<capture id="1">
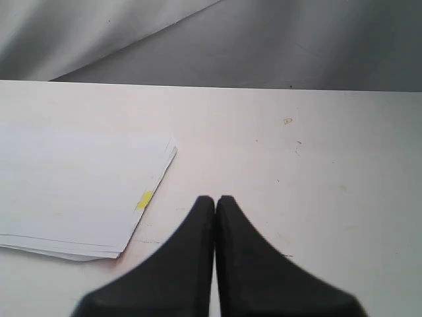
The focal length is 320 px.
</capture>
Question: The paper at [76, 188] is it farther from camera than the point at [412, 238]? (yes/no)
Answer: Yes.

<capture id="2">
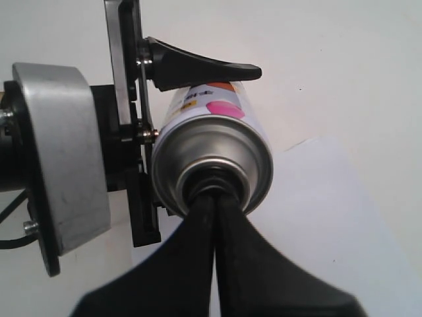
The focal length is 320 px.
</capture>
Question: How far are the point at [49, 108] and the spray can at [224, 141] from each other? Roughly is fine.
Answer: About 7 cm.

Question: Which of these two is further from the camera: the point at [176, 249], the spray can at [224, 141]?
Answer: The spray can at [224, 141].

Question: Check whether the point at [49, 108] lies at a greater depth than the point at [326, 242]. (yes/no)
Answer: No.

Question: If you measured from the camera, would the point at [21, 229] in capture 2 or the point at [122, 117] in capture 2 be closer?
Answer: The point at [122, 117] in capture 2.

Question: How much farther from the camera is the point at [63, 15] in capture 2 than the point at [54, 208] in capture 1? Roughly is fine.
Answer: 22 cm.

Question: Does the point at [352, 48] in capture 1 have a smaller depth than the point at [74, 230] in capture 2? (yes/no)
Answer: No.

